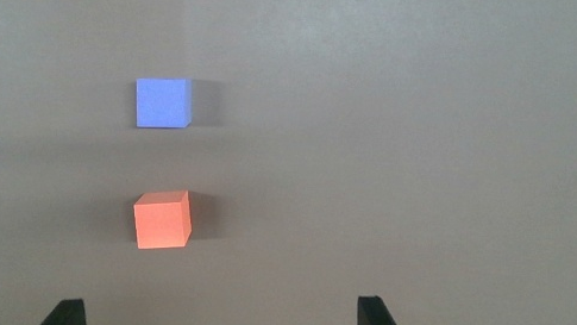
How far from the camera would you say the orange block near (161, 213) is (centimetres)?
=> 60.2 centimetres
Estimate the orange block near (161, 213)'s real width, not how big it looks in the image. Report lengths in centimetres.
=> 7.0 centimetres
